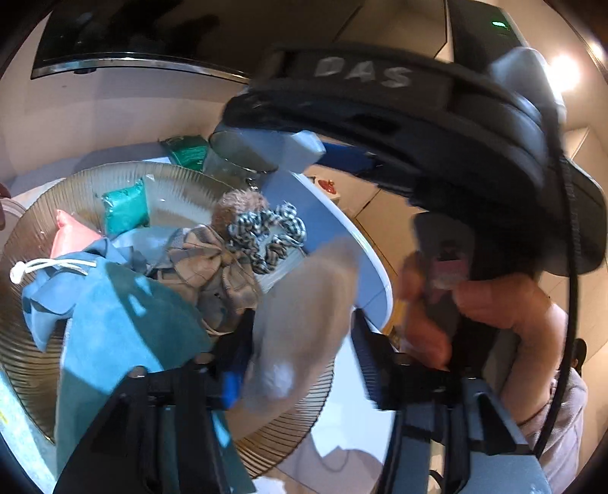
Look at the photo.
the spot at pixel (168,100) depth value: 10.6 inches
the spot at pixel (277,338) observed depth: 3.8 inches
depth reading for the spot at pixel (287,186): 14.0 inches
